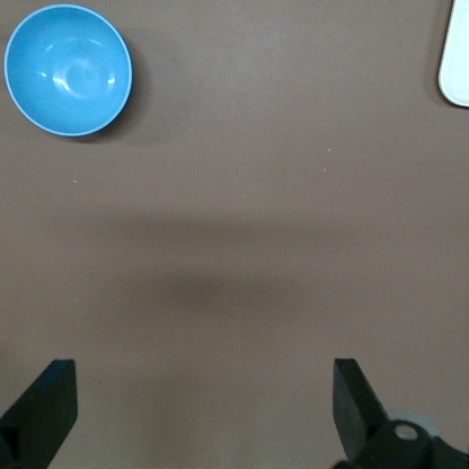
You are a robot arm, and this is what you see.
<question>How wide is the blue bowl, so I know how far to open the claw? Report lengths in metres.</question>
<answer>0.132 metres.</answer>
